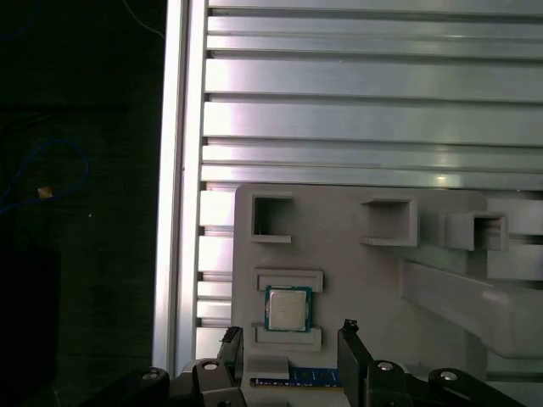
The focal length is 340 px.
Prompt: What's the range from the camera to the cpu at (288, 309) in cm?
Response: roughly 27.3 centimeters

Prompt: How far does the memory stick at (316, 378) lie from the point of view of this shot in cm?
Response: roughly 26.9 centimeters

Prompt: camera to the surface at (25, 140) distance pls
[cm]
Response: roughly 117.6 centimeters

Prompt: Between the cpu at (288, 309) and the surface at (344, 159), how far is it in cm?
Response: roughly 13.8 centimeters

Prompt: Of the surface at (212, 175) and the surface at (66, 120), which lies nearer to the camera?
Response: the surface at (212, 175)

Prompt: What is the distance between the camera and the surface at (344, 159) in cm?
Response: roughly 29.9 centimeters

Prompt: Report the point-to-point distance between the memory stick at (316, 378) and the surface at (475, 344). [cm]
Response: roughly 14.2 centimeters

